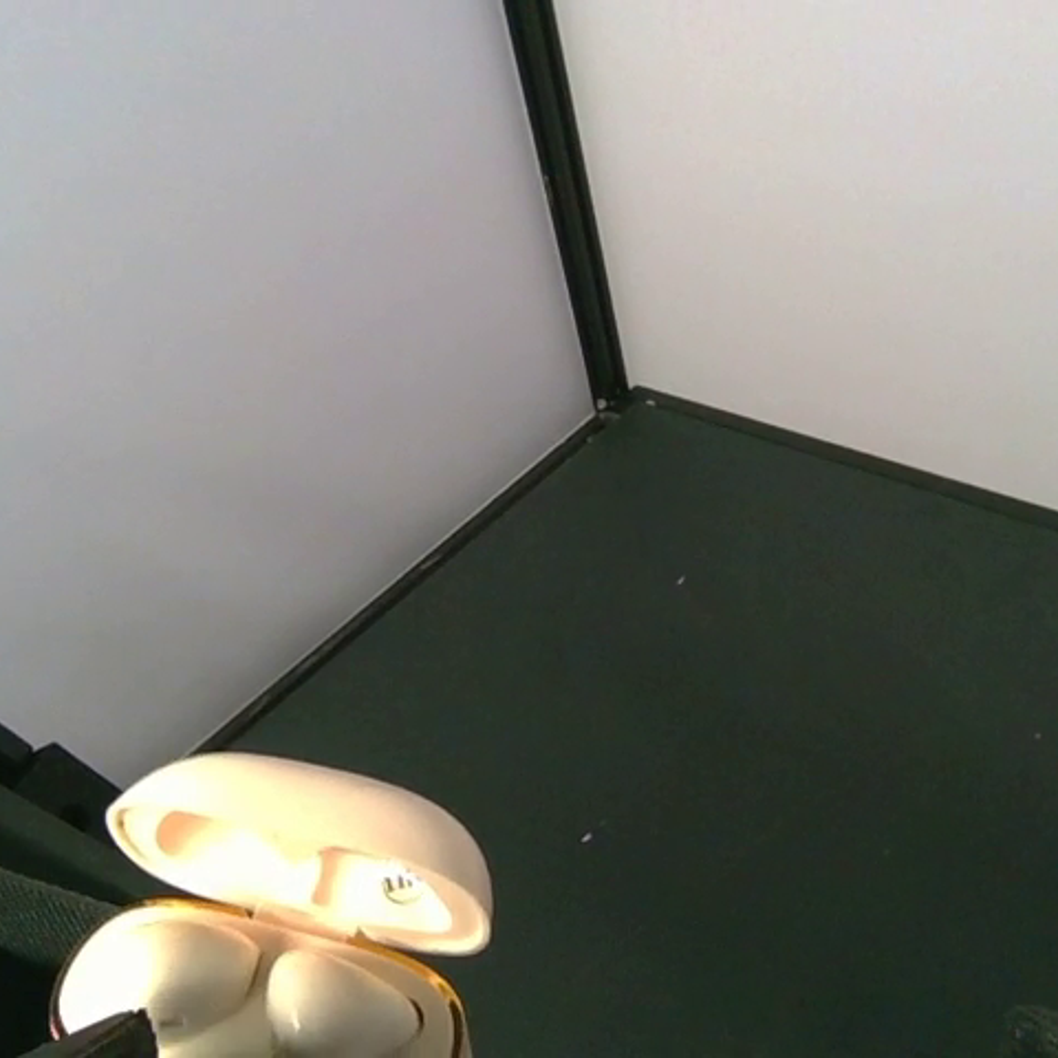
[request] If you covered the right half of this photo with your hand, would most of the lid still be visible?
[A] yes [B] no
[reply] A
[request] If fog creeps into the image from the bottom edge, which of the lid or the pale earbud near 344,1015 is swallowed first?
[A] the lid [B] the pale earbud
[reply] B
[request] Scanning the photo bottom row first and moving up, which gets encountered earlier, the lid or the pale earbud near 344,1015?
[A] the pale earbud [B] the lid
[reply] A
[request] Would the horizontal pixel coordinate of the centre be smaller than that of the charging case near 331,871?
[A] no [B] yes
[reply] A
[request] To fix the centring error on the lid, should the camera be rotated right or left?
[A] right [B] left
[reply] B
